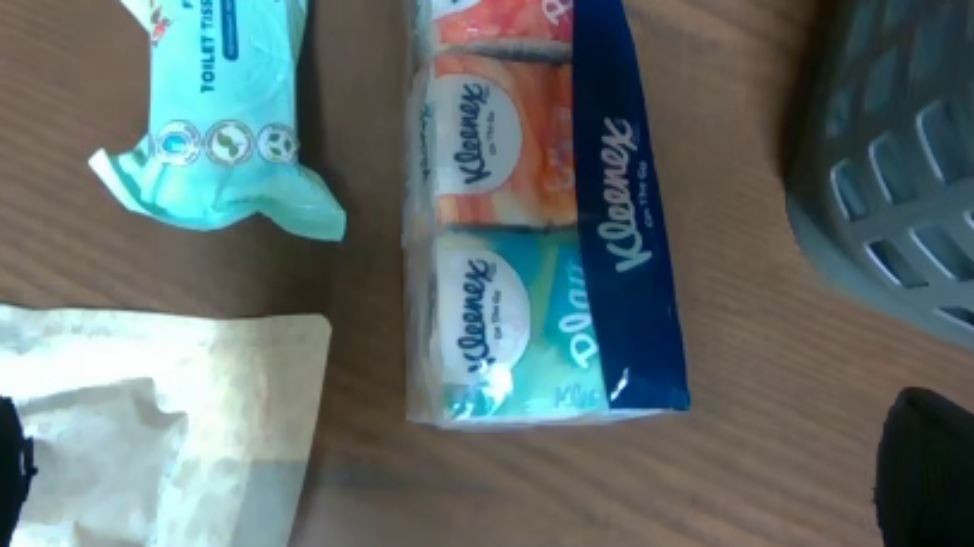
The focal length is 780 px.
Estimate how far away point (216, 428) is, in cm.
23.7
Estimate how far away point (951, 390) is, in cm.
27.2
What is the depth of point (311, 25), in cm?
29.4
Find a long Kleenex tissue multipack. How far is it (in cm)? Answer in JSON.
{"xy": [543, 309], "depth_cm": 20.9}
